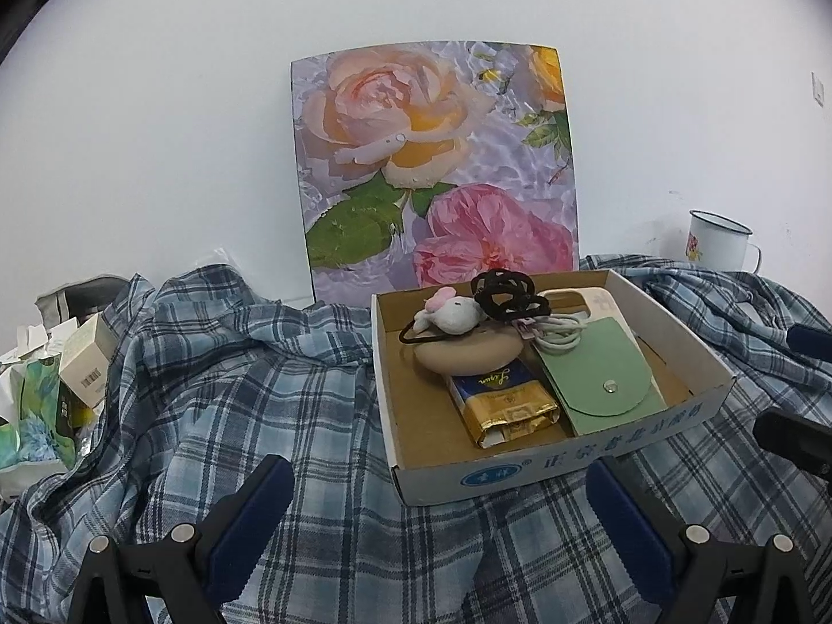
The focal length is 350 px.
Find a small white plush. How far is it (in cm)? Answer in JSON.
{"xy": [455, 314], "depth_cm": 23.0}
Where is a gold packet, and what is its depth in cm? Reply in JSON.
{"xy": [503, 404], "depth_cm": 21.4}
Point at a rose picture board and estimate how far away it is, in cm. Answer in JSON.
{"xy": [435, 168], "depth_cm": 32.1}
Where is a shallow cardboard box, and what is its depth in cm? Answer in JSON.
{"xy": [416, 456], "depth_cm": 20.7}
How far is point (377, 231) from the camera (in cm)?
33.8
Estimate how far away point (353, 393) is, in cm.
25.8
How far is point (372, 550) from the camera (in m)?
0.149
